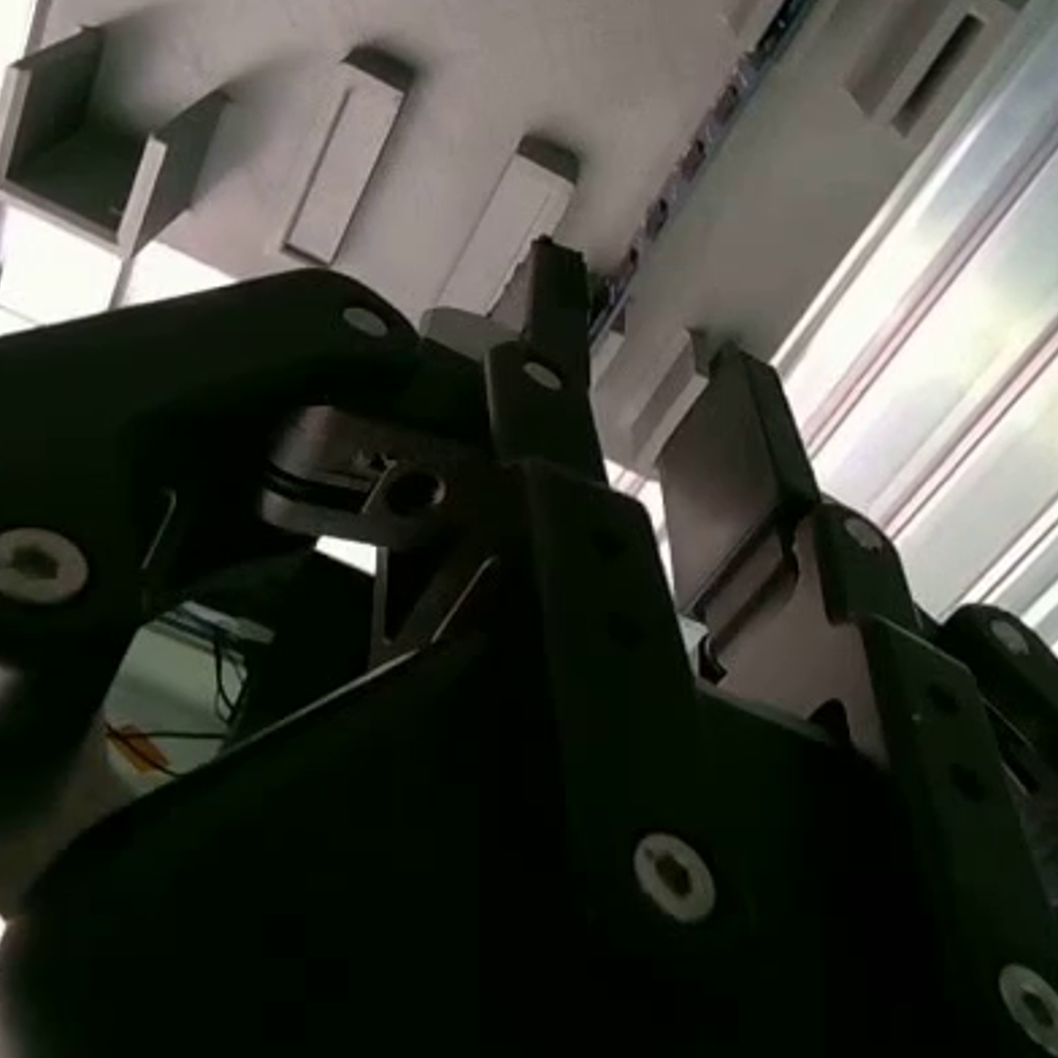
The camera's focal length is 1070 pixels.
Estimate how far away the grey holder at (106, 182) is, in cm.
24.5
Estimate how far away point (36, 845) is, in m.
0.064
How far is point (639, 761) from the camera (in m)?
0.071
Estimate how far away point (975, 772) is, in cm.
8.6
